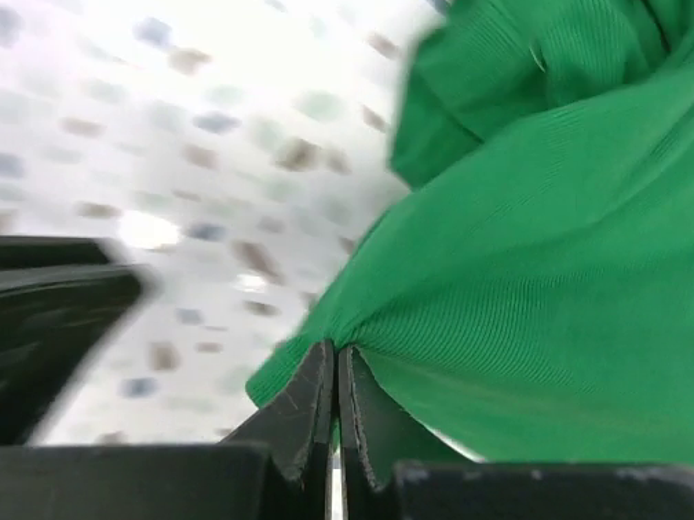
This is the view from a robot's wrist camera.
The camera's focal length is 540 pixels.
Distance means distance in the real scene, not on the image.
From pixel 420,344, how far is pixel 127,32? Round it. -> 23 cm
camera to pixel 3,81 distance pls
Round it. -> 29 cm
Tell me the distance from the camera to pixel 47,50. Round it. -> 29 cm
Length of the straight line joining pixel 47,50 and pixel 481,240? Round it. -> 25 cm
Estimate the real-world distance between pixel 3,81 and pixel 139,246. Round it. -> 11 cm
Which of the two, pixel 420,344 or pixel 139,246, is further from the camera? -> Pixel 139,246
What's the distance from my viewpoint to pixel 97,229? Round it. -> 30 cm
